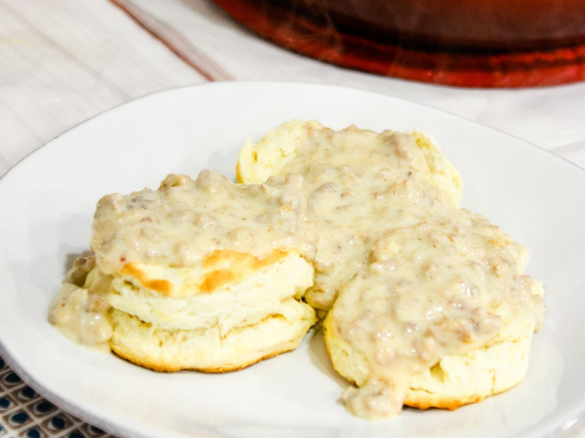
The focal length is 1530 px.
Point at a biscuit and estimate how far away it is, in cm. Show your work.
Position in the image: (304, 131)
Opposite edges: (242, 148), (456, 170)
Size in the image = √((456 - 242)² + (170 - 148)²) = 215 px
Physical size ≈ 7.2 cm
Depth = focal length · physical size / size in the image = 1530 · 7.2 / 215 = 51.2 cm
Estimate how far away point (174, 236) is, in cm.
44.6
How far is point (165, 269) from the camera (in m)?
0.439
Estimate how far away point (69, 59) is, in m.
0.630
